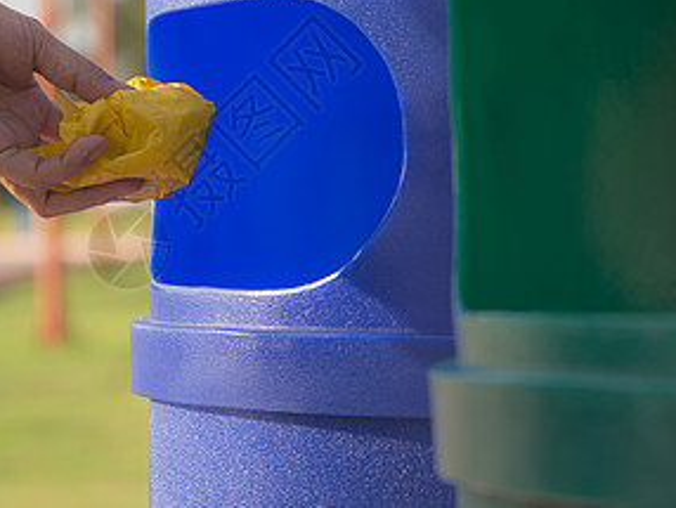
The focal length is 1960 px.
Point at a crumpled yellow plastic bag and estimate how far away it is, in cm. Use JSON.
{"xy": [138, 135], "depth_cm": 103.2}
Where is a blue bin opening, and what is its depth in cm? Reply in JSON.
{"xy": [277, 145], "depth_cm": 105.6}
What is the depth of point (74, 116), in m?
1.04
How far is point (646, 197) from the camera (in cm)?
79.3
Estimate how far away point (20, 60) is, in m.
1.05
